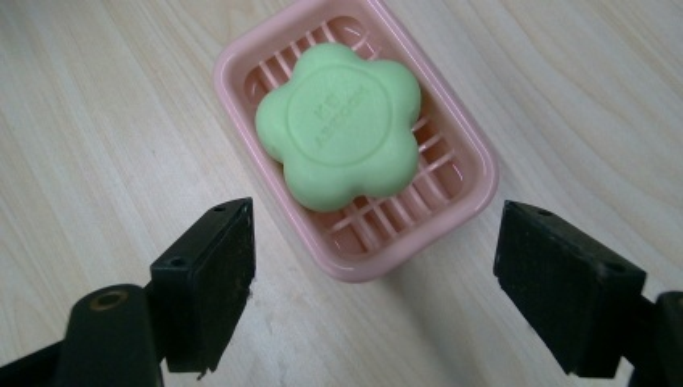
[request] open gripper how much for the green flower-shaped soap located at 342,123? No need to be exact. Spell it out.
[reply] Six centimetres
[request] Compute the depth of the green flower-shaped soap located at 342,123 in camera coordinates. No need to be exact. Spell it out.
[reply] Thirteen centimetres
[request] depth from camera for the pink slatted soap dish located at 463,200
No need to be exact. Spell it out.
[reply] Fourteen centimetres
